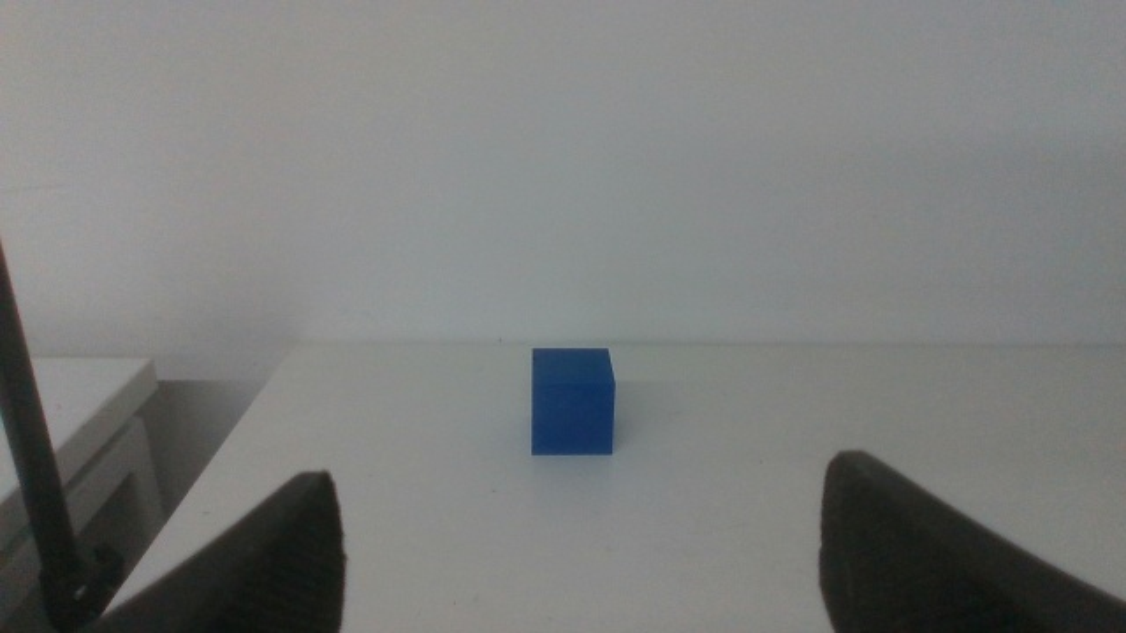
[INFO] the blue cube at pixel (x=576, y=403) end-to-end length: 6.9 centimeters.
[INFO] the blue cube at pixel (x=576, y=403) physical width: 4.9 centimeters.
